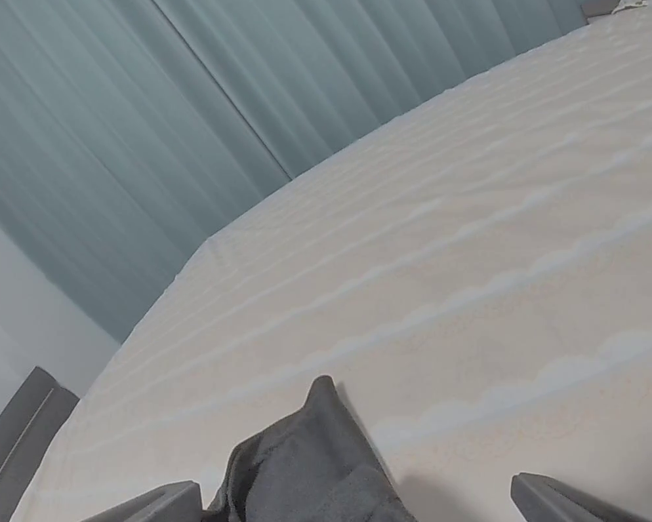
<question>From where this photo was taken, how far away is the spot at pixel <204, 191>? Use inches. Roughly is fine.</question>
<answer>Maybe 60 in.</answer>
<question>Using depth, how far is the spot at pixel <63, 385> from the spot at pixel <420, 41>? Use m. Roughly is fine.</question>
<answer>approx 2.49 m</answer>
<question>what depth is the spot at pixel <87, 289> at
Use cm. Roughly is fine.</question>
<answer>193 cm, roughly.</answer>
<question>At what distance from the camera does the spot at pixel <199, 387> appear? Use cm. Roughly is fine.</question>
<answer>About 31 cm.</answer>
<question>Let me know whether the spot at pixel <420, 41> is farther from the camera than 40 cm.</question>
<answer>Yes.</answer>
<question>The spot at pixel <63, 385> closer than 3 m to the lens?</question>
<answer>Yes.</answer>
